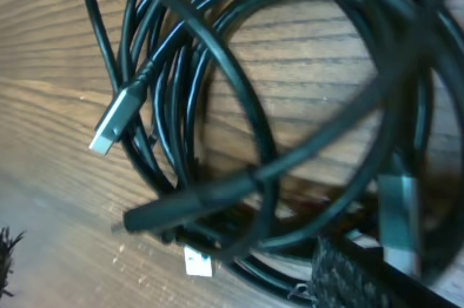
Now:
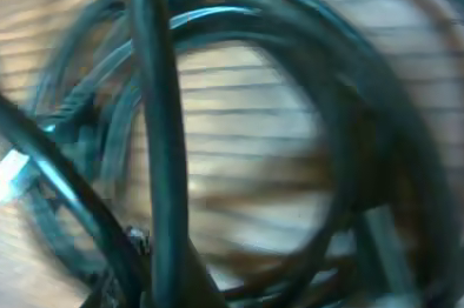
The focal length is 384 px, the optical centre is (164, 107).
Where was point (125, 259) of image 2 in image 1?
on the gripper
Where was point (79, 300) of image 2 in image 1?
hidden
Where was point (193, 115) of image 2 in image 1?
[262, 64]
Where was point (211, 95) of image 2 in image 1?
[281, 46]
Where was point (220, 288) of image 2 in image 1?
[281, 214]
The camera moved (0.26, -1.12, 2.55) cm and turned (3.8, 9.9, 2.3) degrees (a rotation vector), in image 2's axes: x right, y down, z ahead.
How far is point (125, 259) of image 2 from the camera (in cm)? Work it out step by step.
Match in image 1: it moves with the camera, so can't triangulate
Estimated depth ≈ 7.5 cm
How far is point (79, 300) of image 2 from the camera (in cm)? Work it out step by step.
Match in image 1: hidden, so can't triangulate
Estimated depth ≈ 16.8 cm
